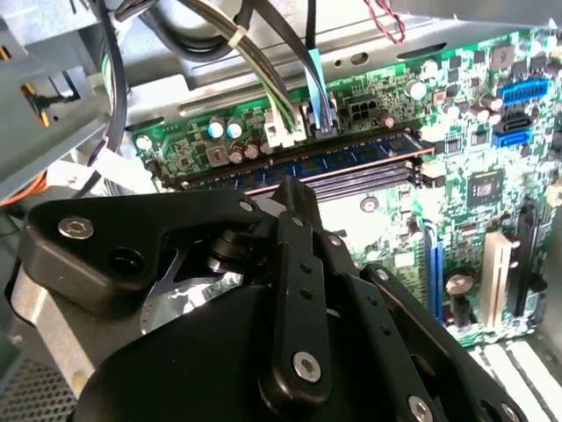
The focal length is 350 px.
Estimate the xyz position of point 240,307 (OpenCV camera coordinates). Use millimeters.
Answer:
(-9, 22, 78)

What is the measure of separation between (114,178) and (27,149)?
52 millimetres

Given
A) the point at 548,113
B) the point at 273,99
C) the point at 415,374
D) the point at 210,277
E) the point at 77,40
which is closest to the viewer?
the point at 415,374

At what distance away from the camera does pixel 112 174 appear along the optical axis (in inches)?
6.79

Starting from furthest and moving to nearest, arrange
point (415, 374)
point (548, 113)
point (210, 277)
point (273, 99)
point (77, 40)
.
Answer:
point (548, 113) > point (77, 40) > point (273, 99) > point (210, 277) > point (415, 374)

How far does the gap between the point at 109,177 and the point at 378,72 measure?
147mm

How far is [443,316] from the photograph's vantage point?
0.27 meters

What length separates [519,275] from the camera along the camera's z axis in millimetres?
244

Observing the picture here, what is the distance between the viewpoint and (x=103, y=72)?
15.2 cm

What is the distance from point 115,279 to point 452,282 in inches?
9.68

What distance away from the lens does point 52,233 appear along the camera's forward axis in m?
0.07

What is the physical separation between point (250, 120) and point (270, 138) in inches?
0.95

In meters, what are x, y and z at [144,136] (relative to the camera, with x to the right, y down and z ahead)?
(-0.076, -0.041, 0.193)

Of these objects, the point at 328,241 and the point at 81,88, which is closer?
the point at 328,241

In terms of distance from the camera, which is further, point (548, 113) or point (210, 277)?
point (548, 113)

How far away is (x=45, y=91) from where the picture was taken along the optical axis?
180 millimetres

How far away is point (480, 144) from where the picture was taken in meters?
0.20

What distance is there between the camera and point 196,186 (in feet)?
0.64

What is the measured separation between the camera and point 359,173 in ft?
0.66

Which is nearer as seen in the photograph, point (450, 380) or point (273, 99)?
point (450, 380)

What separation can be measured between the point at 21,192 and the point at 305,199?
0.14 m

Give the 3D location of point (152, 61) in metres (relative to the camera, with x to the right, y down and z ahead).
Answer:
(-0.068, -0.080, 0.184)

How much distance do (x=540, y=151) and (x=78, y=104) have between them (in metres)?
0.27
